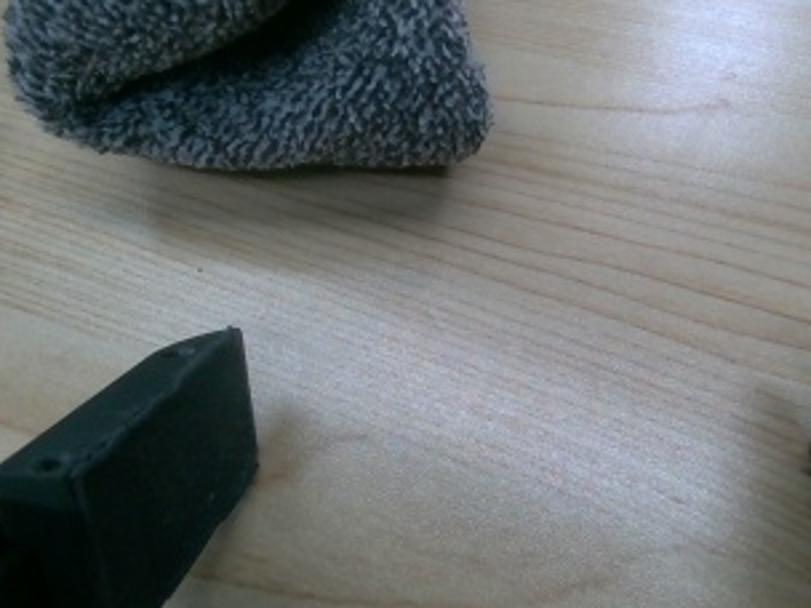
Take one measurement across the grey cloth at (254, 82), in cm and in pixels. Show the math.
Actual size: about 8.1 cm
Edge pixels: (12, 82), (484, 82)
Apparent size = 484 - 12 = 472 px
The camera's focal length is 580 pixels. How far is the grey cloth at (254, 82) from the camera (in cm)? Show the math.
Depth = focal length * actual size / apparent size = 580 * 8.1 / 472 = 10.0 cm
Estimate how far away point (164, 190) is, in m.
0.121
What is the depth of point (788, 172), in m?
0.123
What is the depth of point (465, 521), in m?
0.092
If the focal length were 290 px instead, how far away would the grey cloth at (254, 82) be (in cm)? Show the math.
Depth = focal length * actual size / apparent size = 290 * 8.1 / 472 = 5.0 cm
